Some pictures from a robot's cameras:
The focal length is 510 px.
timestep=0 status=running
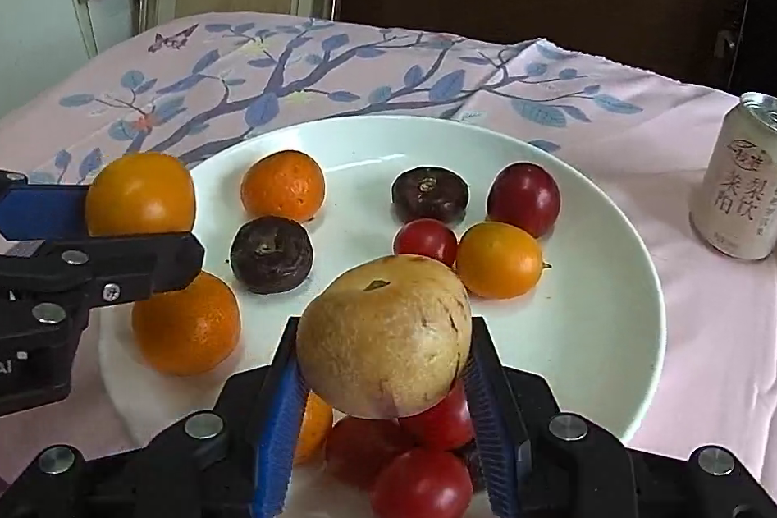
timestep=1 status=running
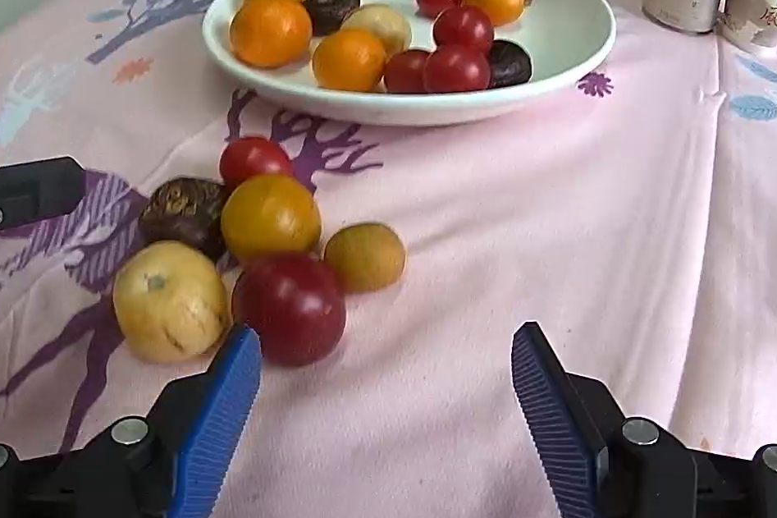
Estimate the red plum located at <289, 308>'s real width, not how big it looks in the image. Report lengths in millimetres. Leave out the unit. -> 34
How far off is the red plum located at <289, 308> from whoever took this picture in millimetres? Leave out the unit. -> 147
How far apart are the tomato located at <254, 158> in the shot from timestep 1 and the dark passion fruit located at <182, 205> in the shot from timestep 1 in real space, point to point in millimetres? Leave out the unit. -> 36
